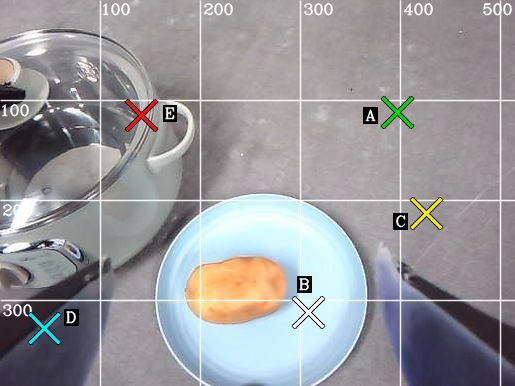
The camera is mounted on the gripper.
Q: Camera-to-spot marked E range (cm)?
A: 41.9 centimetres
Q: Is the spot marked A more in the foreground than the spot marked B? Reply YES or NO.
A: NO
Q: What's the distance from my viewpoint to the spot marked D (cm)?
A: 9.1 centimetres
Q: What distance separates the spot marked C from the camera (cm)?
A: 48.7 centimetres
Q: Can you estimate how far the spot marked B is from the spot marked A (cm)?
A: 27.1 centimetres
